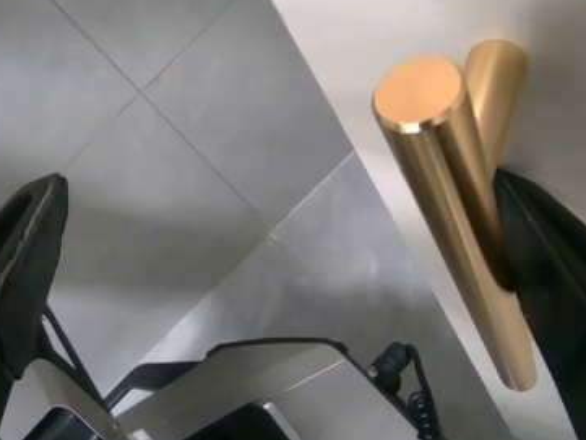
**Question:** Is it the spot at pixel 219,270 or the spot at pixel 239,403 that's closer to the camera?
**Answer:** spot at pixel 239,403

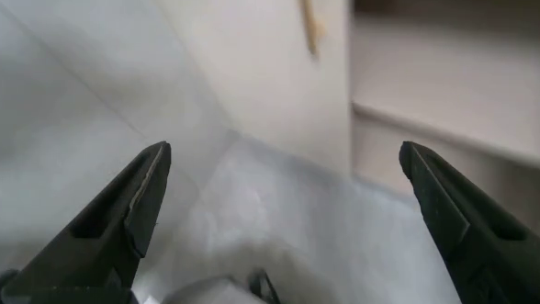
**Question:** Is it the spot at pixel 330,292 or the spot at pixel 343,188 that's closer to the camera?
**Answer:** spot at pixel 330,292

